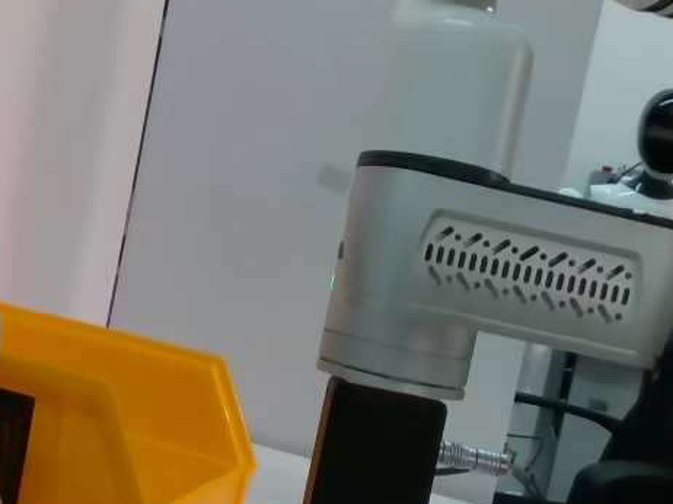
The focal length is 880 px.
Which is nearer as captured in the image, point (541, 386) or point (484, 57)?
point (484, 57)

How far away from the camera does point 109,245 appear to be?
33.52 inches

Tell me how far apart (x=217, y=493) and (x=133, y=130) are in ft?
1.505

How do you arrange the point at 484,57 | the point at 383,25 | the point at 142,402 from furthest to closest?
1. the point at 383,25
2. the point at 142,402
3. the point at 484,57

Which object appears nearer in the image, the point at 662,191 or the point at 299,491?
the point at 299,491

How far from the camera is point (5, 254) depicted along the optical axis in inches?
28.06

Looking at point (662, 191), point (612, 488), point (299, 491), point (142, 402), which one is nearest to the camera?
point (142, 402)

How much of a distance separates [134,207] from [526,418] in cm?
163.2

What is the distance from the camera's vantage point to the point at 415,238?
0.305 m

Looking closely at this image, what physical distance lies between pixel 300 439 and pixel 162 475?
0.308 m

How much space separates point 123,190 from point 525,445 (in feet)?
5.486

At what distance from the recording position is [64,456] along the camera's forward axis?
1.384 ft

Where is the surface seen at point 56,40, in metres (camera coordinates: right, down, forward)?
(-0.227, -0.171, 0.723)

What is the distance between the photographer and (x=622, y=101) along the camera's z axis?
249.8 centimetres

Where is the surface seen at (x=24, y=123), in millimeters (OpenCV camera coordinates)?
(-247, -102, 704)

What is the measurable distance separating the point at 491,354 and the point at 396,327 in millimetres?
512

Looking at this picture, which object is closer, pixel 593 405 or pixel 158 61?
pixel 158 61

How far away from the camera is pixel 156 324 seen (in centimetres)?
86.0

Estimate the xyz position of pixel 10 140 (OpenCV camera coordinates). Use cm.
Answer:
(-25.4, -8.7, 69.3)

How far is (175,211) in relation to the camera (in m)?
0.858

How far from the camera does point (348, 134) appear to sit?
82.3 centimetres

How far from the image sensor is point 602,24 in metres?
2.507

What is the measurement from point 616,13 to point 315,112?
1.914 m
